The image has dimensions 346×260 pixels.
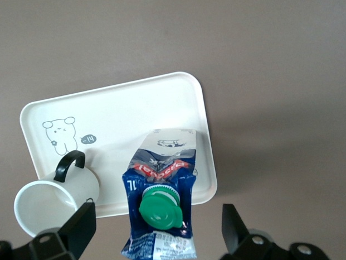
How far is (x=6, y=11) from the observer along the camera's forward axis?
1.140ft

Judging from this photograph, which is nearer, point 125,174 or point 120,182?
point 125,174

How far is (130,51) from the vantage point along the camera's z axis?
0.340 meters

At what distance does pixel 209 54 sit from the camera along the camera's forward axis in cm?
33.0

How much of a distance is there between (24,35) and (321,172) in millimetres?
535

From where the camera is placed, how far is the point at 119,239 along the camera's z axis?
1.322 ft

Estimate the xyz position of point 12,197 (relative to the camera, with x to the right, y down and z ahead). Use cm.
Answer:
(-30.5, 12.8, 40.7)

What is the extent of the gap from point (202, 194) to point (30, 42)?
0.378 m

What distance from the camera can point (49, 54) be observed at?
353mm

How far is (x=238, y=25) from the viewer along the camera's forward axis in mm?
319

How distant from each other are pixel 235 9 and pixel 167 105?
6.90 inches

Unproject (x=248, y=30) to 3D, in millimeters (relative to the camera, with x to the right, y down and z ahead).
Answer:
(113, -148, 319)

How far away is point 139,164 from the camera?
196 millimetres

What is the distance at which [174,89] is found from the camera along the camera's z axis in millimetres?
342

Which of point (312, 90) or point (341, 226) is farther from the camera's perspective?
point (341, 226)

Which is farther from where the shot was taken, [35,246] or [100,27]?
[100,27]

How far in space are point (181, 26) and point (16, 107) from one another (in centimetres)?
31.3
